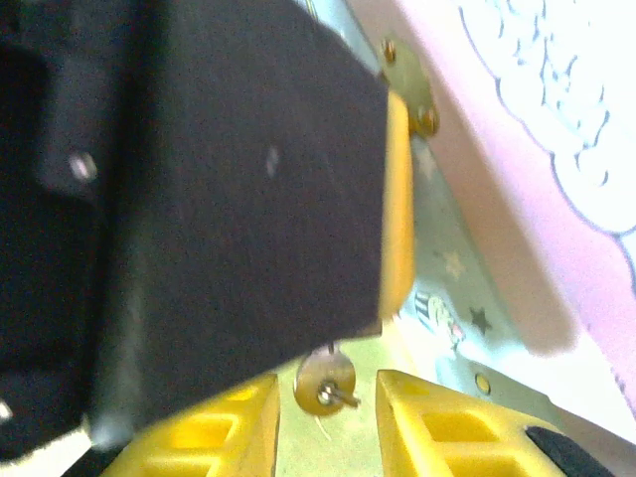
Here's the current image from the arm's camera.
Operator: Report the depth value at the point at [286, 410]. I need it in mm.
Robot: 117 mm
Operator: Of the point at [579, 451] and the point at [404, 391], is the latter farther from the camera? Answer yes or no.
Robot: yes
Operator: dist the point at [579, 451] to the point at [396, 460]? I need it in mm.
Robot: 31 mm
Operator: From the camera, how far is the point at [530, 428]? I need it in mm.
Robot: 64 mm
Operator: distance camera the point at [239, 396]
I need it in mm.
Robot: 78 mm
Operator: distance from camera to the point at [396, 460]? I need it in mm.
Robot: 72 mm
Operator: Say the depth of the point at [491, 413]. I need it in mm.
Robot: 69 mm
